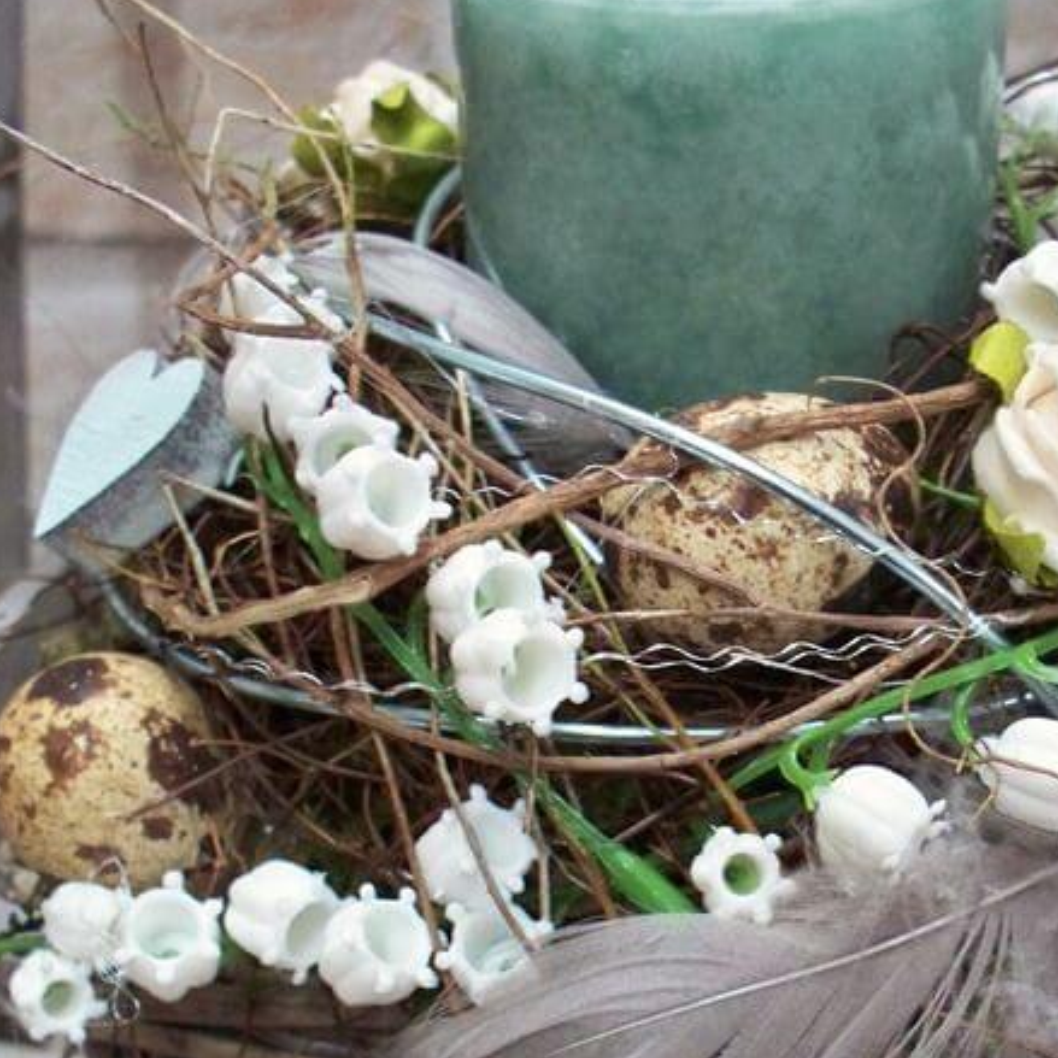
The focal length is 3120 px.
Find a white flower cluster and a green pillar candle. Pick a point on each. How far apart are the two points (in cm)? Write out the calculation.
White flower cluster: pixel (295, 929), depth ≈ 36.0 cm
Green pillar candle: pixel (729, 119), depth ≈ 38.0 cm
Gap across the image ≈ 10.9 cm
Depth gap = 38.0 − 36.0 = 2.0 cm
Total distance = √(gap across the image² + depth gap²) = √(10.9² + 2.0²) = 11.1 cm
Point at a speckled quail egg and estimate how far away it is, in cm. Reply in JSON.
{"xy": [753, 526], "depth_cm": 36.3}
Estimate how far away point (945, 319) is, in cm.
40.7
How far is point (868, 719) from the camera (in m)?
0.359
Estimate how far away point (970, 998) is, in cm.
36.0
